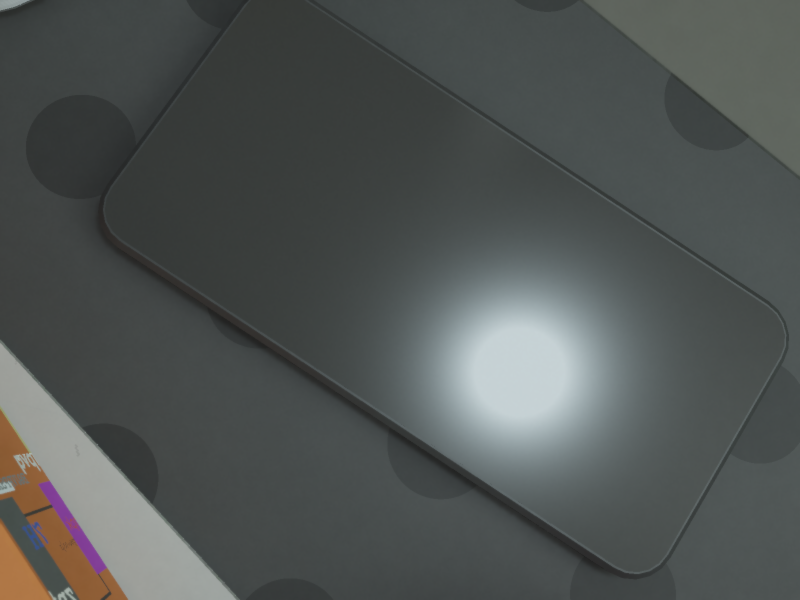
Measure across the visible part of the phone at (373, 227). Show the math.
Physical size ~ 15.9 cm
Opposite edges: (173, 95), (725, 461)
Size in the image = sqrt((725 - 173)**2 + (461 - 95)**2) = 662 px
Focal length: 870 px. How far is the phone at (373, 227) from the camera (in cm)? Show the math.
Distance = focal length * physical size / size in the image = 870 * 15.9 / 662 = 20.9 cm
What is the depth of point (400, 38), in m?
0.225
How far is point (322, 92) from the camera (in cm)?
21.3
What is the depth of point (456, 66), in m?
0.225
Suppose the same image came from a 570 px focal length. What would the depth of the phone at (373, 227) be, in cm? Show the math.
Distance = focal length * physical size / size in the image = 570 * 15.9 / 662 = 13.7 cm
